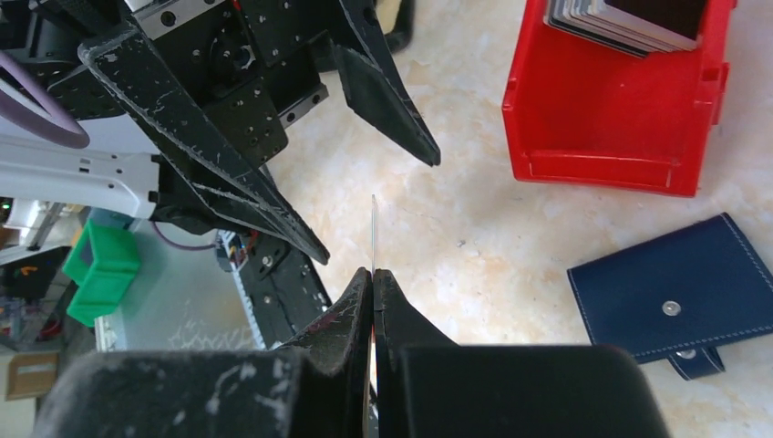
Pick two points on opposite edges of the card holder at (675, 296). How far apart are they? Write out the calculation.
Real size ~ 8.7 cm
Edges: (655, 238), (705, 375)
Apparent size = sqrt((705 - 655)**2 + (375 - 238)**2) = 146 px
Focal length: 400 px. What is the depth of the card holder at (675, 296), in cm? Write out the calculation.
Depth = focal length * real size / apparent size = 400 * 8.7 / 146 = 23.8 cm
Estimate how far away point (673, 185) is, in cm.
24.9
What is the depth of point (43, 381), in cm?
303.6
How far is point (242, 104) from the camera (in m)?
0.201
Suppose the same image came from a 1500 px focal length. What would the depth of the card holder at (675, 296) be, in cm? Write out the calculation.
Depth = focal length * real size / apparent size = 1500 * 8.7 / 146 = 89.4 cm
